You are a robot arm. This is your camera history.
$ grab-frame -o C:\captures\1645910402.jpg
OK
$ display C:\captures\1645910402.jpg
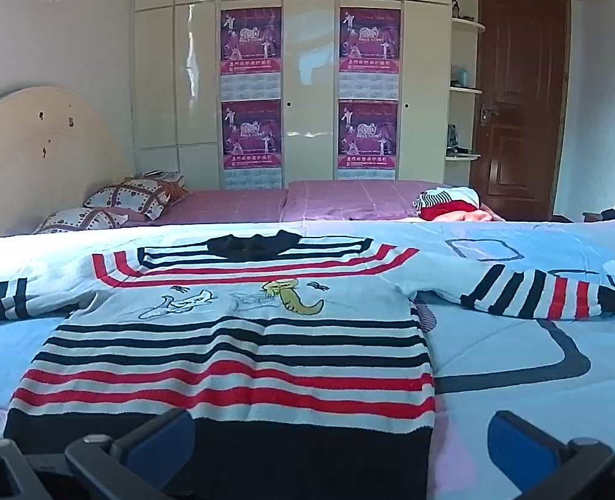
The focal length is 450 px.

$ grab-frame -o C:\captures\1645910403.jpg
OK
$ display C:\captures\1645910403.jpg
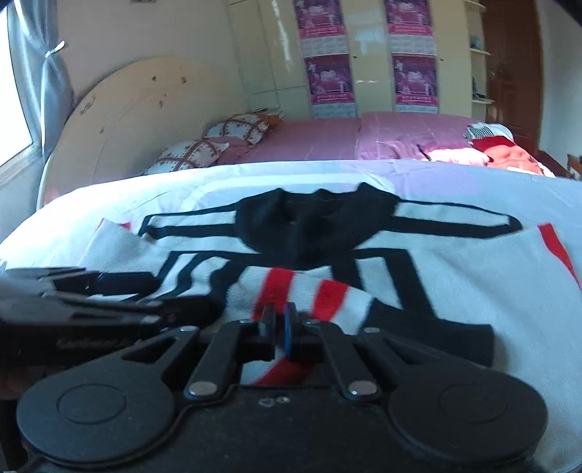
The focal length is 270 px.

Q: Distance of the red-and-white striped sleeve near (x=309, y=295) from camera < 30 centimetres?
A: yes
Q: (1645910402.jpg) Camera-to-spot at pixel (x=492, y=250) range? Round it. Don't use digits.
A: seventy-two centimetres
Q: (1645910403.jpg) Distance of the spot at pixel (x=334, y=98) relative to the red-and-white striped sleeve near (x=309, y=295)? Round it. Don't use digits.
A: two hundred thirty-eight centimetres
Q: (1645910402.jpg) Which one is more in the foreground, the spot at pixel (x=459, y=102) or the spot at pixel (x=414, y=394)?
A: the spot at pixel (x=414, y=394)
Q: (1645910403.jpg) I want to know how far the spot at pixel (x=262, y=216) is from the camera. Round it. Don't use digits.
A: twenty-six centimetres
